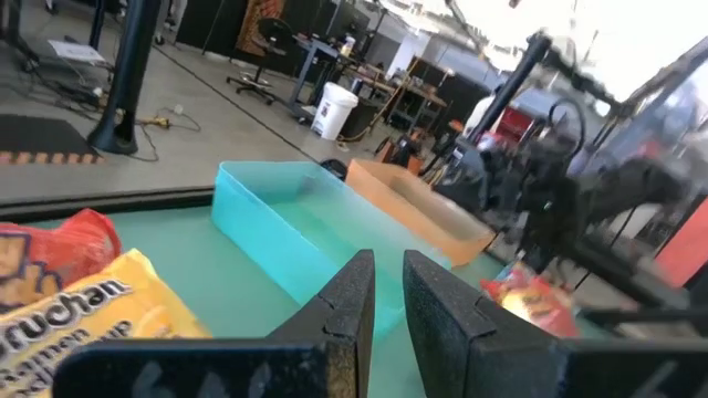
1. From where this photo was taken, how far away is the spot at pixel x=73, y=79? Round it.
250 centimetres.
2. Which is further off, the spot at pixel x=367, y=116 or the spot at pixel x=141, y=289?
The spot at pixel x=367, y=116.
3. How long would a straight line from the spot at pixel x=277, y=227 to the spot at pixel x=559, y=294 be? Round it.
49 centimetres.
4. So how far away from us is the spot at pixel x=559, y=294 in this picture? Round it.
58 centimetres.
